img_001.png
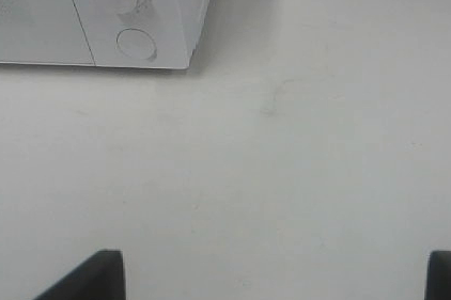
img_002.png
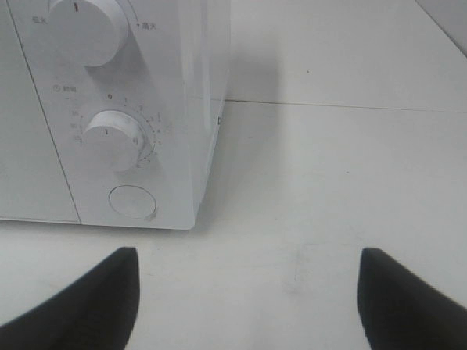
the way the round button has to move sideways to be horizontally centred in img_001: right.
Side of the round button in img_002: left.
